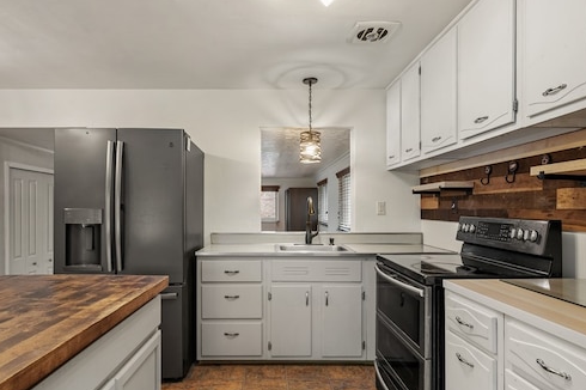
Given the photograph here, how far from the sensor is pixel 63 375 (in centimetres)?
74

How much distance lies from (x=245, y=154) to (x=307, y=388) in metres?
2.03

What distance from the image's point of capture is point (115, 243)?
2336 millimetres

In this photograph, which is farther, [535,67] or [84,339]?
[535,67]

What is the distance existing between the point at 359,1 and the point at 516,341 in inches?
69.7

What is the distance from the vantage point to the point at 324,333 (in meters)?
2.71

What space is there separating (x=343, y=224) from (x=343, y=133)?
2.16 m

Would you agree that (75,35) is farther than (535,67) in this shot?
Yes

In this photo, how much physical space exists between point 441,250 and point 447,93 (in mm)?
1317

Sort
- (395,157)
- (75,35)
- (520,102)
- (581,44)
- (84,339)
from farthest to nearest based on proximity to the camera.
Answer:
(395,157) > (75,35) > (520,102) > (581,44) > (84,339)

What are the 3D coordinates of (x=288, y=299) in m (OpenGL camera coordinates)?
(-0.04, -0.82, -2.70)

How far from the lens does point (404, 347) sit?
187 cm

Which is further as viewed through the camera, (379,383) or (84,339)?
(379,383)

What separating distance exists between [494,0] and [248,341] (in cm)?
260

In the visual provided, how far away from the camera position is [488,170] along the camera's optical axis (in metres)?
2.36

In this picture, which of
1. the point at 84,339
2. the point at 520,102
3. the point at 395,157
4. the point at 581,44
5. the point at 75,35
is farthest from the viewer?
the point at 395,157

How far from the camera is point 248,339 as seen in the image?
2.67 meters

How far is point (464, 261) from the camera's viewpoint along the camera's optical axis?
2.06 m

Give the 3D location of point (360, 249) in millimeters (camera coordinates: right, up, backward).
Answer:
(569, -474, -3053)

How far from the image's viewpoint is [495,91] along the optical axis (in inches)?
69.9

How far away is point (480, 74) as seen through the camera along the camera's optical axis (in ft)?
6.24

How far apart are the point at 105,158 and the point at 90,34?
80 cm

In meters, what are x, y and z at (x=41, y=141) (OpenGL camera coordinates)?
(-2.79, 0.59, -3.73)
